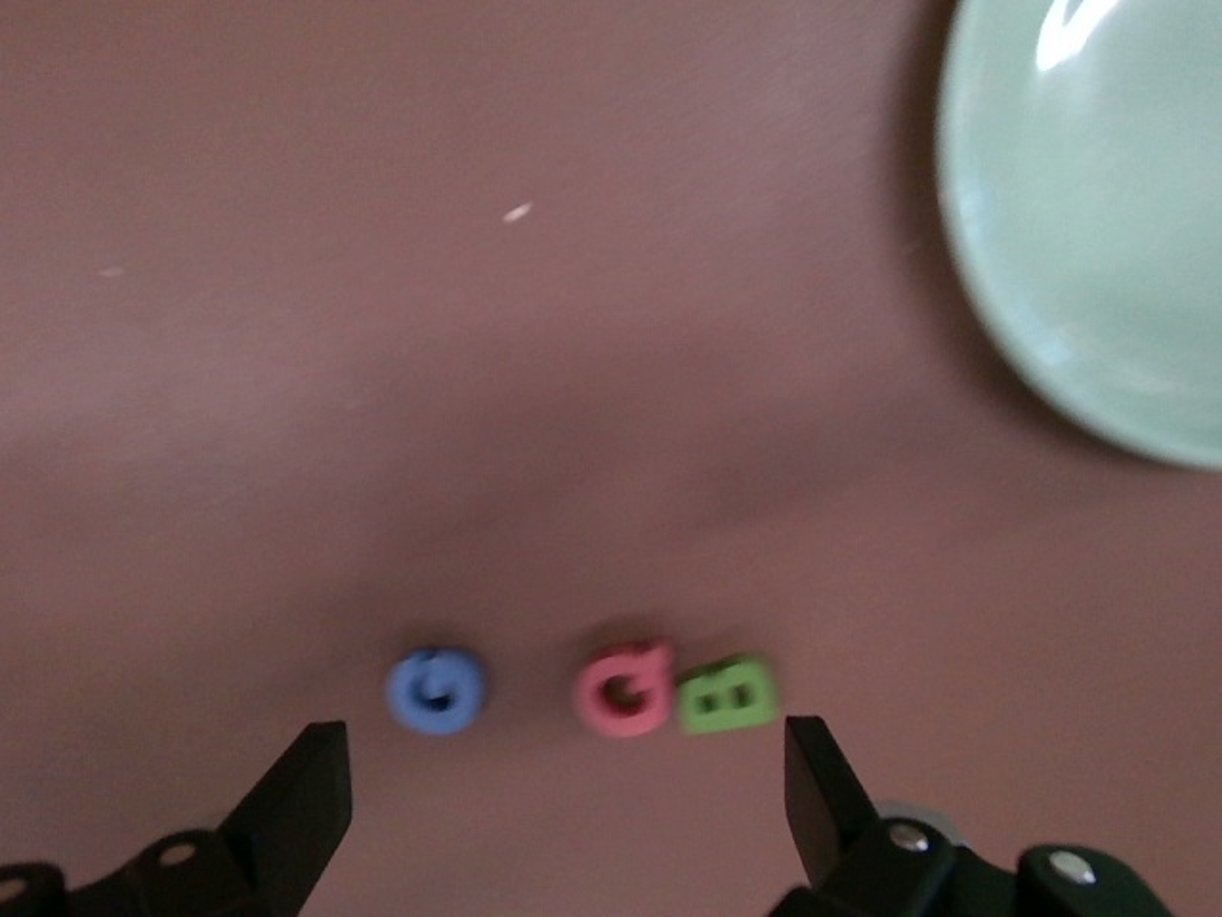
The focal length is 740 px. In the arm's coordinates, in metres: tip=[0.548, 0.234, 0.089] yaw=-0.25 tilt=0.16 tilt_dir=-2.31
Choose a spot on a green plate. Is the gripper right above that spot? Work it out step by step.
Green plate: at (1079, 109)
Where the gripper would land: (600, 567)
Error right in the image ≈ 0.139 m
Error up in the image ≈ 0.142 m
Image right, in the arm's axes = (cos(yaw), sin(yaw)) = (cos(-0.25), sin(-0.25)) = (0.969, -0.247)
Image up, in the arm's axes = (-sin(yaw), cos(yaw)) = (0.247, 0.969)
Move = error right * image right + error up * image up = 0.139 * (0.969, -0.247) + 0.142 * (0.247, 0.969) = (0.170, 0.103) m
Target = tip + move = (0.548, 0.234) + (0.170, 0.103) = (0.718, 0.337) m
Distance to move = sqrt(0.170^2 + 0.103^2) = 0.199 m
Lined up (within 0.02 m)? 0.199 >= 0.02, so no
